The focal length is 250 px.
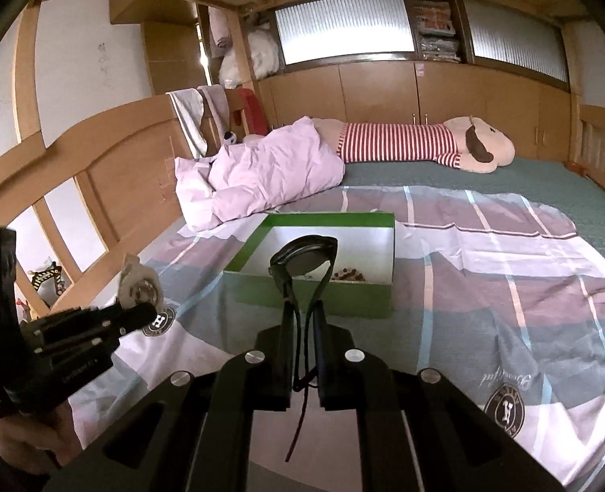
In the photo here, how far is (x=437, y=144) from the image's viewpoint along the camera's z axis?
0.836 metres

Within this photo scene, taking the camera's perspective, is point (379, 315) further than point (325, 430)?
Yes

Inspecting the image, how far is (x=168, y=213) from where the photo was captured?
0.717 meters

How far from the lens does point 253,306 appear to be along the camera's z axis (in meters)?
0.415

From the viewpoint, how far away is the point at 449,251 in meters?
0.426

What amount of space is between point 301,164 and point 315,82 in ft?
2.210

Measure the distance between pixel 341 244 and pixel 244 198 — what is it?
32.8 cm

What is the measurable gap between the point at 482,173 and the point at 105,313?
1062 mm

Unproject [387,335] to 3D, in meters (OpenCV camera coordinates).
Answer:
(0.119, 0.126, 0.318)

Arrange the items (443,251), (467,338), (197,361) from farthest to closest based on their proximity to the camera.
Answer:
1. (443,251)
2. (197,361)
3. (467,338)

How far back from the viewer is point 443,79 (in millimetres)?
840

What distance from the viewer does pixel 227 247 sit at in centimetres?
58.3

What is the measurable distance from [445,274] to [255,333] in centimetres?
32.9

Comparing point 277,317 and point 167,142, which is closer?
point 277,317

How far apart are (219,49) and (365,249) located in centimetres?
140.8

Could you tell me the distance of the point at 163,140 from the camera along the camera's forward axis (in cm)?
66.5

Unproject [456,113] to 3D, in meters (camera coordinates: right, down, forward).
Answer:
(0.760, -0.657, 0.915)

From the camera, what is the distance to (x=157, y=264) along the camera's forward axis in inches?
23.34

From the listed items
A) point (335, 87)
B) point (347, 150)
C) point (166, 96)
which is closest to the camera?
point (166, 96)

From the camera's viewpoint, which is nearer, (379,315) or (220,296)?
(379,315)

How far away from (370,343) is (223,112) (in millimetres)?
1002

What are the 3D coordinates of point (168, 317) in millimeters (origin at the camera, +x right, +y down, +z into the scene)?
(-263, 141, 419)

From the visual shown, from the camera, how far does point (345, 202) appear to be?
68.9 cm
